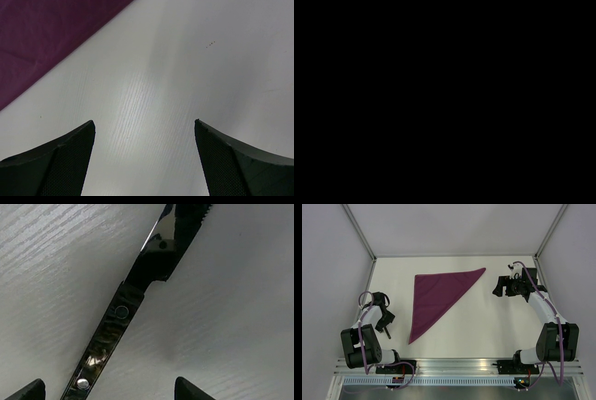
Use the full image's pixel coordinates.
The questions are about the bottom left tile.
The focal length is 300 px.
Only counting the approach direction, the riveted handle at (98,348) is forward of the fingertip plane by 1.4 cm.
Measured sideways from the fingers, the position of the riveted handle at (98,348) is 0.4 cm left.
